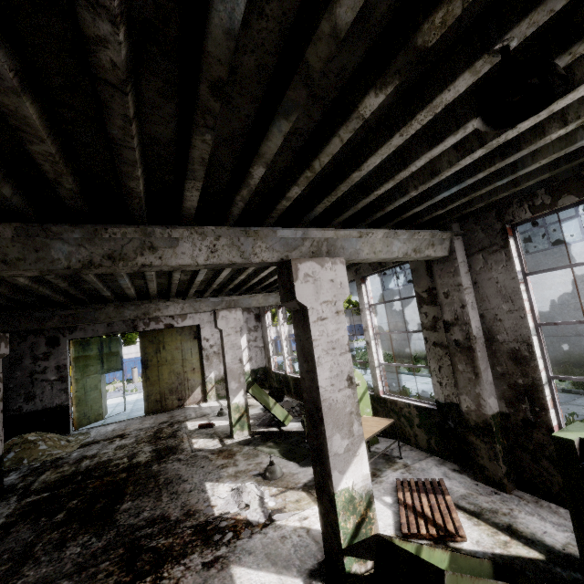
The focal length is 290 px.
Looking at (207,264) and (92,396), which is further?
(92,396)

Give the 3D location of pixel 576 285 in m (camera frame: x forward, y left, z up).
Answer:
(11.56, -11.26, 0.27)

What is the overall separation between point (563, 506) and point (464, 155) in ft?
16.7

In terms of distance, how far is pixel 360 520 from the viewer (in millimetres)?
3572

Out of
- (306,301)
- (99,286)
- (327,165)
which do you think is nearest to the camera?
(327,165)

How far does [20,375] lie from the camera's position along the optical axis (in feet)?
38.8

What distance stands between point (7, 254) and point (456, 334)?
6.21 metres

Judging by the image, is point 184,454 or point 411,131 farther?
point 184,454

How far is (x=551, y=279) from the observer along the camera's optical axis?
40.2ft

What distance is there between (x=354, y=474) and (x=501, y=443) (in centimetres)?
287

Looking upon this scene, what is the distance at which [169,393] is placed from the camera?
46.2 ft

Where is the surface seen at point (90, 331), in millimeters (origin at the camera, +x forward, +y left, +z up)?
(13008, 8963, -1768)

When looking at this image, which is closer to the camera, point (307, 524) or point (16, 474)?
point (307, 524)

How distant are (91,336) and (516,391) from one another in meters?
15.0

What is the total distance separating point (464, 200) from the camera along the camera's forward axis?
4.16 m

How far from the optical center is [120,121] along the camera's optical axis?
1.88 metres

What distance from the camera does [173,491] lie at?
618 cm

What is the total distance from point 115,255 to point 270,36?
2.48 m

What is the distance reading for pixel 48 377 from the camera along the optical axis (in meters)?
12.2

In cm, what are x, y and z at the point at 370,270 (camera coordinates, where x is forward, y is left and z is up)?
(753, -203, 55)

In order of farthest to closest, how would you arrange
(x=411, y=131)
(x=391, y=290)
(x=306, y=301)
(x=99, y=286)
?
(x=391, y=290)
(x=99, y=286)
(x=306, y=301)
(x=411, y=131)

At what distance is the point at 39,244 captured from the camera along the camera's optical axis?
9.15 feet

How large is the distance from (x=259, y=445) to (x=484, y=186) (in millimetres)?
7763
